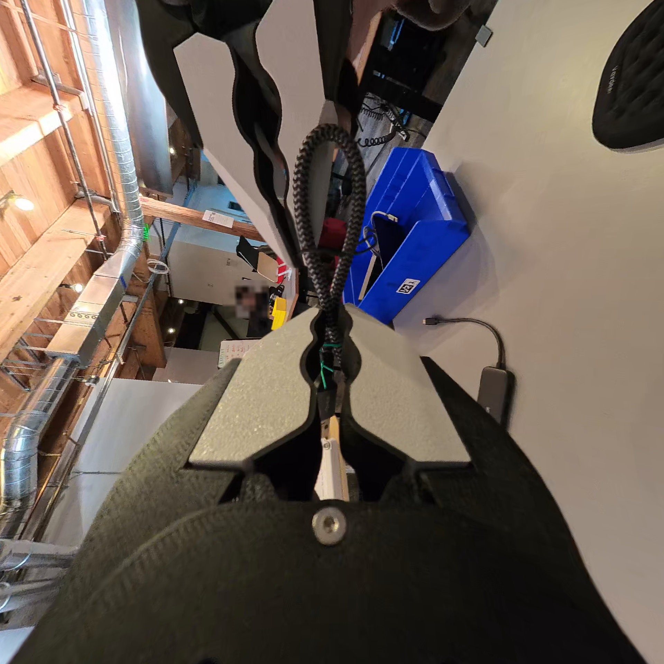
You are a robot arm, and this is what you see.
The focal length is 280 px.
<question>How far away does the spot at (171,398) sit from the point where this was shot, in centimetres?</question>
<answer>447.1 centimetres</answer>
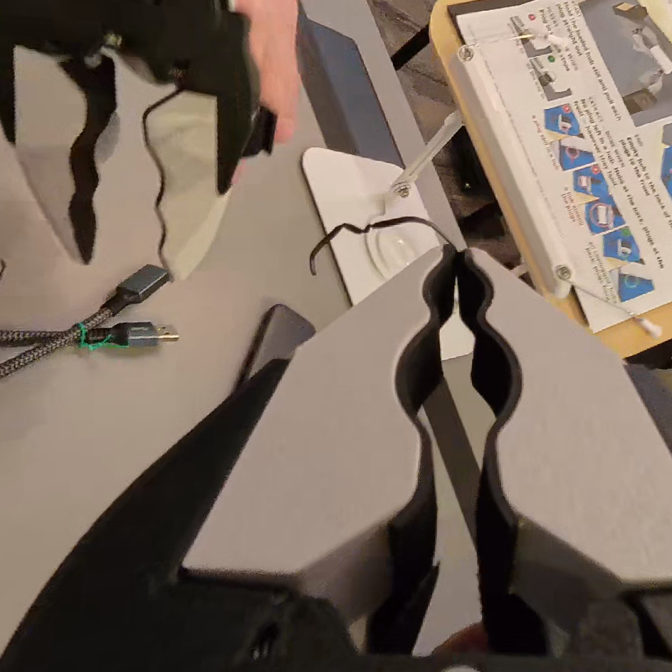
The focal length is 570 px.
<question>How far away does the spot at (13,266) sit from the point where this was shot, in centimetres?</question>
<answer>35.4 centimetres</answer>
